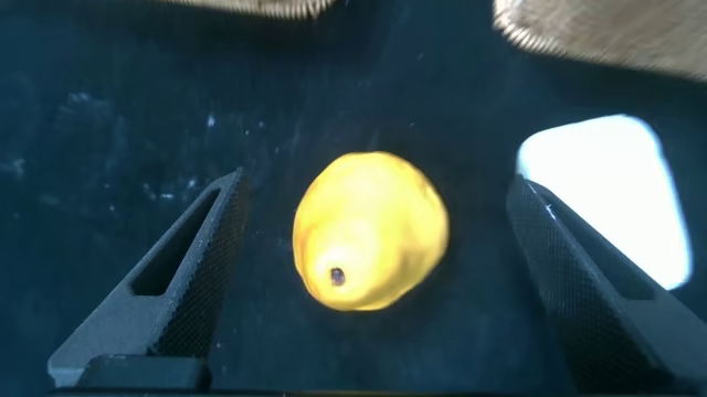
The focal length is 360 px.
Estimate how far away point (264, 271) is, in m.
0.197
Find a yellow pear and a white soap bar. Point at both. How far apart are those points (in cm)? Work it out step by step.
Yellow pear: pixel (370, 231), depth ~ 12.6 cm
White soap bar: pixel (602, 193), depth ~ 16.4 cm
Offset in the image plane ~ 11.0 cm
Depth offset = 16.4 - 12.6 = 3.8 cm
Total distance = sqrt(offset in the image plane**2 + depth offset**2) = sqrt(11.0**2 + 3.8**2) = 11.6 cm
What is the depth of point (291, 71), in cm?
20.0
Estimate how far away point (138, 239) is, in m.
0.204
